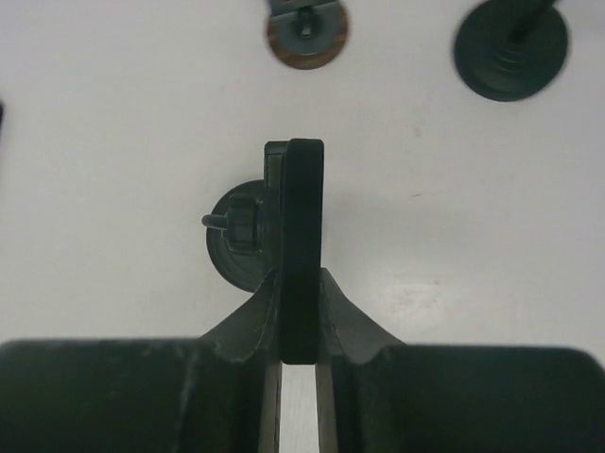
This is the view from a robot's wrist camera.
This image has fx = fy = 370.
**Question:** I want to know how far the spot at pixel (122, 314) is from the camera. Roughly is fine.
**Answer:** 16 inches

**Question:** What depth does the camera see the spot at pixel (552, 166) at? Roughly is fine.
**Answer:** 14 inches

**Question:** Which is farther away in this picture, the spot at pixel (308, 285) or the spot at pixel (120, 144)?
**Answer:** The spot at pixel (120, 144)

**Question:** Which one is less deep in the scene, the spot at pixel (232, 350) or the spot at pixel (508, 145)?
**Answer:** The spot at pixel (232, 350)

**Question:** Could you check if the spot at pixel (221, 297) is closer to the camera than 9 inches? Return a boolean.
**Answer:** False

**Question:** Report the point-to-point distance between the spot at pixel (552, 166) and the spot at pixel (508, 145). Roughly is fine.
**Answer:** 2 inches

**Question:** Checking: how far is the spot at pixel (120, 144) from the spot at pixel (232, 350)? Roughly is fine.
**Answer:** 16 inches

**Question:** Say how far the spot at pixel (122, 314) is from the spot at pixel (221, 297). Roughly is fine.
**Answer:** 4 inches

